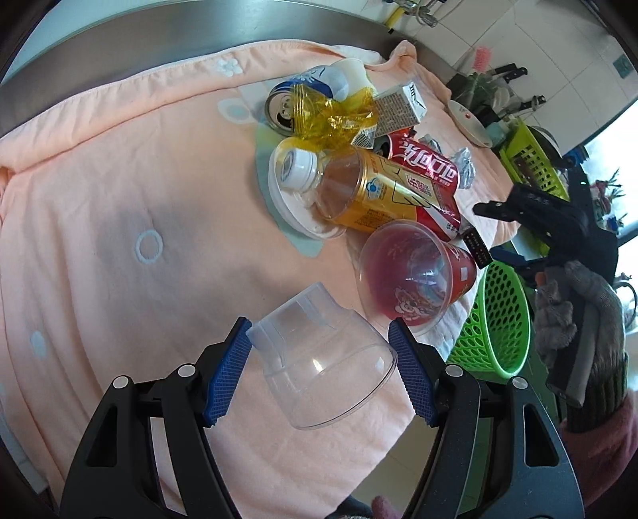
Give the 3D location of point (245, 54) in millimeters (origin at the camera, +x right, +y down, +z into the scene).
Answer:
(-108, -291, 249)

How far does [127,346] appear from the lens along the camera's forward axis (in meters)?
0.122

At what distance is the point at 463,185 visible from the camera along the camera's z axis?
31.6 cm

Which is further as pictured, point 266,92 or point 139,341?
point 266,92

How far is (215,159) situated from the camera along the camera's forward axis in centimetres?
20.2

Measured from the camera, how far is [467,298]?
0.913ft

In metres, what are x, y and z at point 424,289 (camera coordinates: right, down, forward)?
(0.079, 0.024, 0.176)

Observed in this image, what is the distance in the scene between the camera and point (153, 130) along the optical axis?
18.3 cm

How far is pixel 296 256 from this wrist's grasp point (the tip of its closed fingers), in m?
0.083

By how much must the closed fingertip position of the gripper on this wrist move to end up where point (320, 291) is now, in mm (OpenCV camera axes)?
(0, -18, -5)

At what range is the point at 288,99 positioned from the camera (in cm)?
20.7

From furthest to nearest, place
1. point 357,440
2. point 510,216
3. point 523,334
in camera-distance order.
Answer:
point 523,334
point 510,216
point 357,440

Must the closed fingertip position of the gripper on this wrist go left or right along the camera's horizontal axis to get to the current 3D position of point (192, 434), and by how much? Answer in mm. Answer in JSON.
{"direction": "left", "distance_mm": 34}

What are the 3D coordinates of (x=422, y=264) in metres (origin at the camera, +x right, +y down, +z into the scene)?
(0.076, 0.004, 0.175)

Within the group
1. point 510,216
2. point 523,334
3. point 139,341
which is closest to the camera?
point 139,341

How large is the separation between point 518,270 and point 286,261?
0.901 ft

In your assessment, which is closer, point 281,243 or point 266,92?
point 281,243

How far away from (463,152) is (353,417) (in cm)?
34.1

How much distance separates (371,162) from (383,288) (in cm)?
10.9

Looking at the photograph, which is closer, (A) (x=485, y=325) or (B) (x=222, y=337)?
(B) (x=222, y=337)

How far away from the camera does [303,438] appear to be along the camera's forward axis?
0.149m

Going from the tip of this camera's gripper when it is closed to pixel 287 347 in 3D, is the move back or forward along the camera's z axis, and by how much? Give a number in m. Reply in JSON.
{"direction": "back", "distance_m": 0.024}

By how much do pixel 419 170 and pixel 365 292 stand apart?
0.469ft

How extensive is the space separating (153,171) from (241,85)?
18.0 cm

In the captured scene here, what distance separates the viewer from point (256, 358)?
16.0 cm

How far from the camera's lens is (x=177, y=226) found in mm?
169

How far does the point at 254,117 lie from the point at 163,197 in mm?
143
